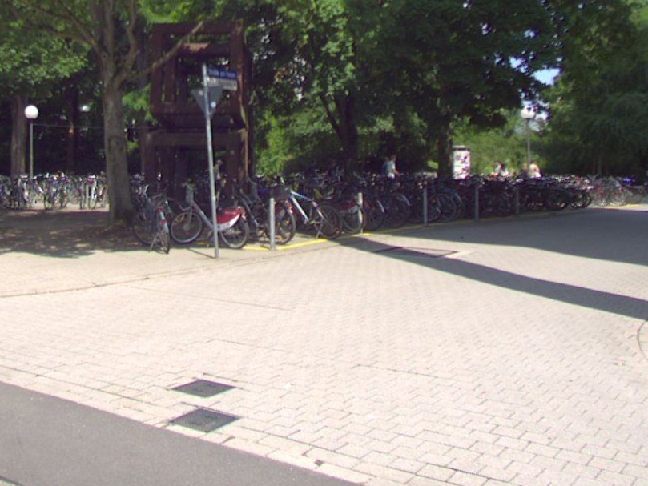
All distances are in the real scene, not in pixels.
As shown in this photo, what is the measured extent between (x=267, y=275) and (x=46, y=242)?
247 inches

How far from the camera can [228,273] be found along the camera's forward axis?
11.5 metres

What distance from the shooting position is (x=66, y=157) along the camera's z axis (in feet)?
157

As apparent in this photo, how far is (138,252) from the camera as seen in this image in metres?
14.0

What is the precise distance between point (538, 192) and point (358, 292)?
60.0 ft

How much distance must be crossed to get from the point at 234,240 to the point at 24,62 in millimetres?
12910

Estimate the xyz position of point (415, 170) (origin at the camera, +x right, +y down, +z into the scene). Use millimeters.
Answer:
(5391, -4388, 50862)

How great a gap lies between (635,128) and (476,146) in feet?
29.4

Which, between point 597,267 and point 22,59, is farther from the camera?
point 22,59

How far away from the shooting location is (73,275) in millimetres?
11155

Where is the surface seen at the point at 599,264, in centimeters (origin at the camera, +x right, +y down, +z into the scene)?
(406, 26, 1327)

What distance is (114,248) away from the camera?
14.5 meters

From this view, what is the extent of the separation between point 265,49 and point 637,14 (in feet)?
37.0

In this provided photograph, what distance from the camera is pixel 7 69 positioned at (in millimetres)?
20474

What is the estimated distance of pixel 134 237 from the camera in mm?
15255

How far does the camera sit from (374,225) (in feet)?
55.3

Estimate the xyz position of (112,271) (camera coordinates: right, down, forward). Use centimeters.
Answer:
(-308, 44, 1151)

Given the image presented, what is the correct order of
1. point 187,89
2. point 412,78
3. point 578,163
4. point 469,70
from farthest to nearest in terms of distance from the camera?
point 578,163 → point 187,89 → point 412,78 → point 469,70

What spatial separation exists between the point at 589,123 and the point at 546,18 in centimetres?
3335

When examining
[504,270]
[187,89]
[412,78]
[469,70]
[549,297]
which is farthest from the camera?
[187,89]

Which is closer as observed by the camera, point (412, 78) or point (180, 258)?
point (180, 258)

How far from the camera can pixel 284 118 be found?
2635 cm

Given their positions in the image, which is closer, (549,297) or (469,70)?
(549,297)
